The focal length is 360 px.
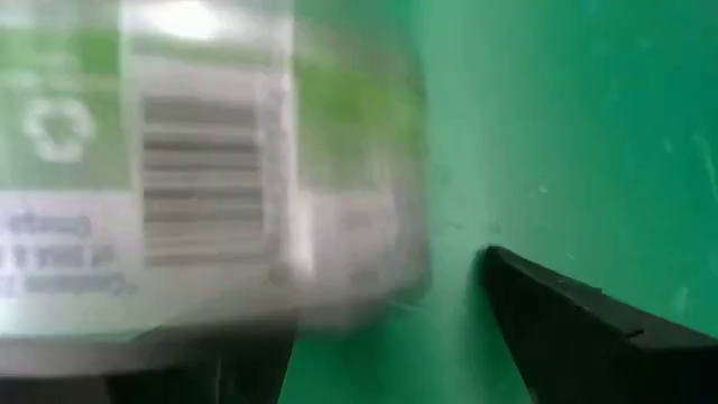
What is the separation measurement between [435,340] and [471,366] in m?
0.012

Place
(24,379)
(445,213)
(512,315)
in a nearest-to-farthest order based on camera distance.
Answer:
(24,379) → (512,315) → (445,213)

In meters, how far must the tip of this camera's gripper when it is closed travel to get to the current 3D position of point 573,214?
0.057

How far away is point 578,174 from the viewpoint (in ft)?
0.376

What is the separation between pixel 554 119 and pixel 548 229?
37mm

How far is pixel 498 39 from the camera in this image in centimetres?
12.3

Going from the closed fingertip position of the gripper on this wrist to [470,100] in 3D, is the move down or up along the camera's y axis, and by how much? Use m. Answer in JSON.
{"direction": "up", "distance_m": 0.053}

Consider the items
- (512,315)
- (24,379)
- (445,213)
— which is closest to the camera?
(24,379)

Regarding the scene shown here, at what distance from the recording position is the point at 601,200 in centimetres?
11.3

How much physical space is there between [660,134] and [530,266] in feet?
0.238

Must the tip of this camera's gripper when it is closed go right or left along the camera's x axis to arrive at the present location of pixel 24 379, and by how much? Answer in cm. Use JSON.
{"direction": "left", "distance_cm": 4.4}

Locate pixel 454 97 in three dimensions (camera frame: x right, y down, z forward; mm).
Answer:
(30, -35, 119)

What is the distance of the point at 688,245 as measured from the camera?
0.111 metres

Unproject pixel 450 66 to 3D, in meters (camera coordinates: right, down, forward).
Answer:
(0.029, -0.046, 0.121)

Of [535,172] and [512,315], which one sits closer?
[512,315]

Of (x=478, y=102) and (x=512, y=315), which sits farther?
(x=478, y=102)

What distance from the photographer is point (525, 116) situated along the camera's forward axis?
0.388 feet

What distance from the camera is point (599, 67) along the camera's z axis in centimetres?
12.2

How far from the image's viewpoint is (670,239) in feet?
0.365

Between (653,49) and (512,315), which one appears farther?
(653,49)

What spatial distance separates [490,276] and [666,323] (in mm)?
43

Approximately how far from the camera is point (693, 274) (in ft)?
0.358

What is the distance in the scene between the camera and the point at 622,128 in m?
0.118

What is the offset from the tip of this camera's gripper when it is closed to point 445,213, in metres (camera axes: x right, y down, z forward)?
(0.015, -0.015, 0.003)

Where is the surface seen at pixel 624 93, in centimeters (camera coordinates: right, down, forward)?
(8.7, -3.7, 12.0)

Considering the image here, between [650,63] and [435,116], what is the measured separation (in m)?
0.077

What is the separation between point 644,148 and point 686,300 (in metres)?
0.048
